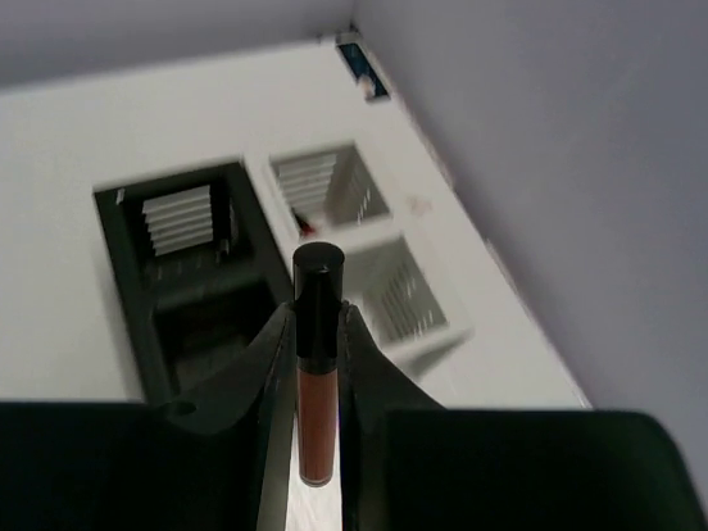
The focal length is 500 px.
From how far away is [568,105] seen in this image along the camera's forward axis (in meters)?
0.427

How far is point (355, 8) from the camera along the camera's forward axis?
0.690 m

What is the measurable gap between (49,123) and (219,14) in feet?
0.800

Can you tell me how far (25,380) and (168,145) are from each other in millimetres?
268

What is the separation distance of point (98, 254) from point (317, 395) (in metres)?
0.383

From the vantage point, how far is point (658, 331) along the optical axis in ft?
1.354

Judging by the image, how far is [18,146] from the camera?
493 millimetres

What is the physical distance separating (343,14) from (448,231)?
365 mm

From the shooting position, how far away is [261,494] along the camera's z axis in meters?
0.074

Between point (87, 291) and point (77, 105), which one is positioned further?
point (77, 105)

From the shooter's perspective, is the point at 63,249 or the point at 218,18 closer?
the point at 63,249

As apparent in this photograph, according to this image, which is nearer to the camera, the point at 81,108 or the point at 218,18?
the point at 81,108

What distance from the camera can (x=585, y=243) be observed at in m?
0.454

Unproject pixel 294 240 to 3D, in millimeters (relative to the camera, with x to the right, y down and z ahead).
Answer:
(-42, -18, 356)

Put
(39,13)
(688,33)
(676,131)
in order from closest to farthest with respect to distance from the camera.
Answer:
(688,33), (676,131), (39,13)

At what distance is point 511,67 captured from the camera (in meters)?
0.471

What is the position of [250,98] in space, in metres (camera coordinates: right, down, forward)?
(-0.122, -0.197, 0.586)

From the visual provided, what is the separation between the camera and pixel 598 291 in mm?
456

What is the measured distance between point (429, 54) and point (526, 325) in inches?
12.67

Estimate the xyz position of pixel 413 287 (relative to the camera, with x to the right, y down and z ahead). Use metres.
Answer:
(0.045, 0.017, 0.380)

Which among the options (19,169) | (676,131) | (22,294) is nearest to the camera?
(676,131)

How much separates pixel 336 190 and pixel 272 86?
0.220 meters

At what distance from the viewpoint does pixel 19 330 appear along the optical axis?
41.3 cm
